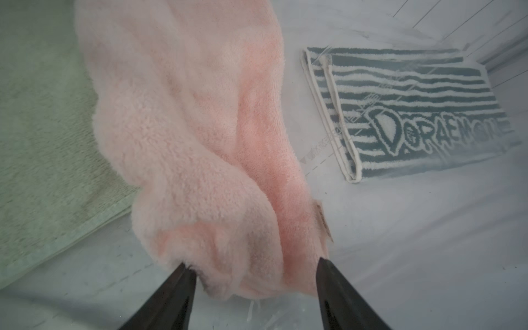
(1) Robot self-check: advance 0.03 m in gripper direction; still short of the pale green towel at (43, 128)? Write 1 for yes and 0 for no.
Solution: 1
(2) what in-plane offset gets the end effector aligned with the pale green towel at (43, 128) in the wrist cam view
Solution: 0.161 m left / 0.049 m up
